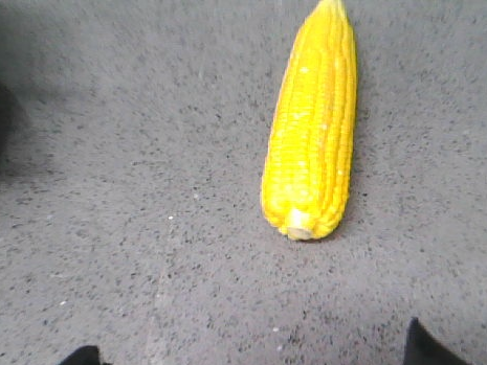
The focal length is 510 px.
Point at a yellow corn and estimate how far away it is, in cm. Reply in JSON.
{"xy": [307, 164], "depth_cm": 28.3}
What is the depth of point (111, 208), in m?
0.332
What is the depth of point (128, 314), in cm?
30.3
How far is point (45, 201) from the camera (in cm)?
33.6
